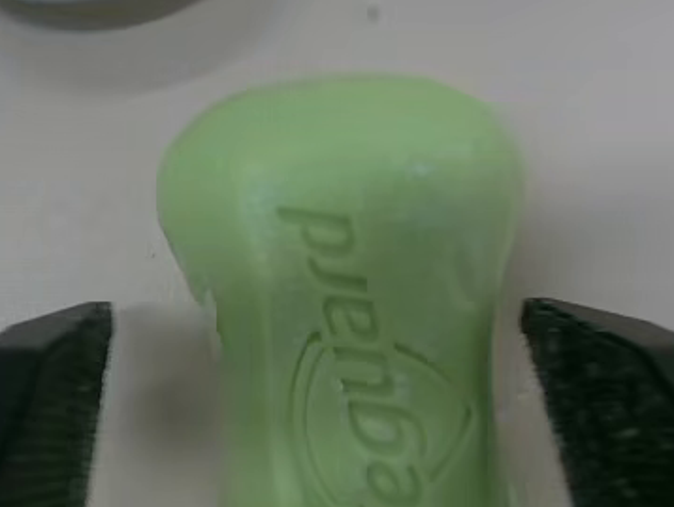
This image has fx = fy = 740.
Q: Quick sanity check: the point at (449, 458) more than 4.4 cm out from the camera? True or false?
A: true
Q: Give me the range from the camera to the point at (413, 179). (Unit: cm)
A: The camera is 9.3 cm from the point at (413, 179).
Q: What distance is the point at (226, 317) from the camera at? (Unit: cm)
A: Close to 9.2 cm.
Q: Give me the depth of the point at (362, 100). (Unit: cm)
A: Depth: 9.8 cm.
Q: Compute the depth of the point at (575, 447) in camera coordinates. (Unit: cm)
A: About 9.0 cm from the camera.
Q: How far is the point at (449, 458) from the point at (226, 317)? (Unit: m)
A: I'd say 0.032 m.
